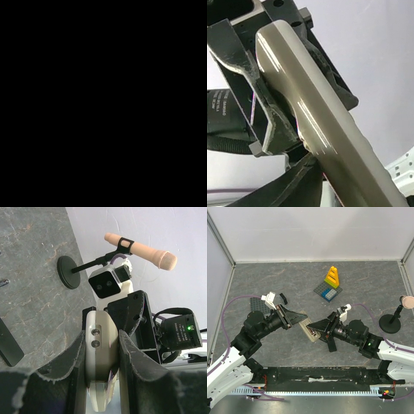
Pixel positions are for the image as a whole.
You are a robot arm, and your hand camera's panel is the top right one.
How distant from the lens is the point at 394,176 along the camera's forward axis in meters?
0.458

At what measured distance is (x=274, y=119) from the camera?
16.4 cm

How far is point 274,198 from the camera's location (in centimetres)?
9.2

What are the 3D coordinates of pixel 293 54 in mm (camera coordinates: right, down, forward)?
(-7, -21, 144)

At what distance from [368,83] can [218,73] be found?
32.9cm

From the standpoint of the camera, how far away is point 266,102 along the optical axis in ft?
0.488

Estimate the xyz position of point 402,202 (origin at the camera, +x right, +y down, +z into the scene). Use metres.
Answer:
(0.034, 0.036, 0.110)

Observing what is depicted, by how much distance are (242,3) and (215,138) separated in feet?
0.416

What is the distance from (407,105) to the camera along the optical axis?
71.8 cm

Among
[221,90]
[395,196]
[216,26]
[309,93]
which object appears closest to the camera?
[395,196]

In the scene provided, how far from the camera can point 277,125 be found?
0.569ft

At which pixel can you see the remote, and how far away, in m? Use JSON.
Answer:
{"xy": [348, 164], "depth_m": 0.120}

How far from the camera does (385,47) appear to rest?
683 millimetres

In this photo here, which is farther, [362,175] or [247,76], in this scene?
[247,76]

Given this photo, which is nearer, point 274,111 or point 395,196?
point 395,196

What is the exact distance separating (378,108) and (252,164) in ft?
1.118

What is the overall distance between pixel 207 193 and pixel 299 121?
79.2 centimetres

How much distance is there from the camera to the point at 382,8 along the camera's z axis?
0.658 metres
